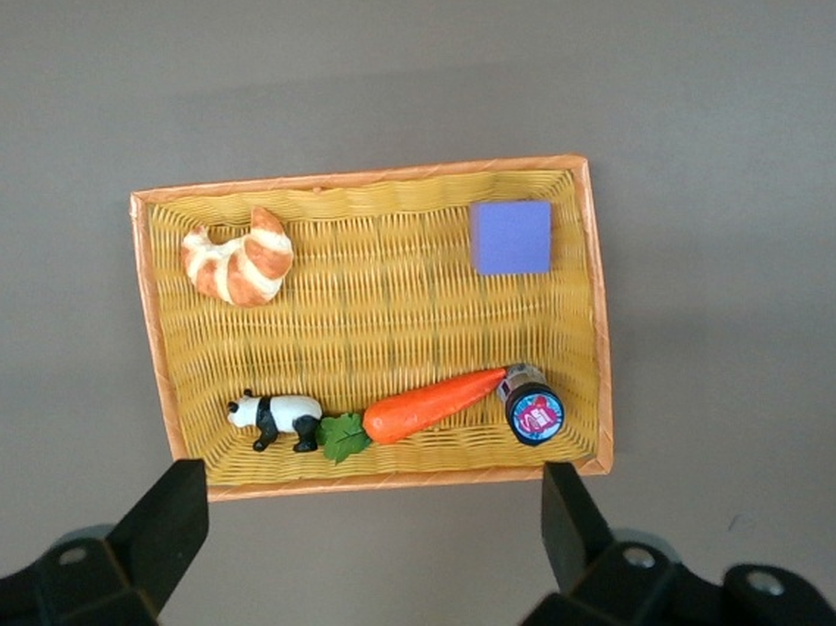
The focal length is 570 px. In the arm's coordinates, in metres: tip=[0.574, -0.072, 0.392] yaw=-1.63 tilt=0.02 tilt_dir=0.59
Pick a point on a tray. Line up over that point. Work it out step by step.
Tray: pixel (384, 310)
Spot straight below the gripper: (404, 313)
Offset right in the picture ≈ -0.019 m
Offset up in the picture ≈ 0.003 m
Picture right, in the arm's axes = (cos(yaw), sin(yaw)) = (cos(-1.63), sin(-1.63)) = (-0.059, -0.998)
Picture up, in the arm's axes = (-sin(yaw), cos(yaw)) = (0.998, -0.059)
Move = offset right × picture right + offset up × picture up = -0.019 × (-0.059, -0.998) + 0.003 × (0.998, -0.059) = (0.004, 0.019) m
Target = tip + move = (0.574, -0.072) + (0.004, 0.019) = (0.578, -0.053) m
Length of the move = √(0.004² + 0.019²) = 0.019 m
Lined up already (within 0.02 m)? 0.019 < 0.02, so yes
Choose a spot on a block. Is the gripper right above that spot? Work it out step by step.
Block: pixel (512, 240)
Spot straight below the gripper: (404, 313)
Offset right in the picture ≈ 0.094 m
Offset up in the picture ≈ 0.070 m
Picture right, in the arm's axes = (cos(yaw), sin(yaw)) = (cos(-1.63), sin(-1.63)) = (-0.059, -0.998)
Picture up, in the arm's axes = (-sin(yaw), cos(yaw)) = (0.998, -0.059)
Move = offset right × picture right + offset up × picture up = 0.094 × (-0.059, -0.998) + 0.070 × (0.998, -0.059) = (0.064, -0.098) m
Target = tip + move = (0.574, -0.072) + (0.064, -0.098) = (0.638, -0.170) m
Length of the move = √(0.064² + (-0.098)²) = 0.117 m
Lined up (within 0.02 m)? 0.117 ≥ 0.02, so no
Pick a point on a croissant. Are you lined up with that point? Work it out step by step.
Croissant: pixel (240, 272)
Spot straight below the gripper: (404, 313)
Offset right in the picture ≈ -0.143 m
Offset up in the picture ≈ 0.046 m
Picture right, in the arm's axes = (cos(yaw), sin(yaw)) = (cos(-1.63), sin(-1.63)) = (-0.059, -0.998)
Picture up, in the arm's axes = (-sin(yaw), cos(yaw)) = (0.998, -0.059)
Move = offset right × picture right + offset up × picture up = -0.143 × (-0.059, -0.998) + 0.046 × (0.998, -0.059) = (0.054, 0.140) m
Target = tip + move = (0.574, -0.072) + (0.054, 0.140) = (0.628, 0.068) m
Length of the move = √(0.054² + 0.140²) = 0.150 m
Lined up (within 0.02 m)? 0.150 ≥ 0.02, so no
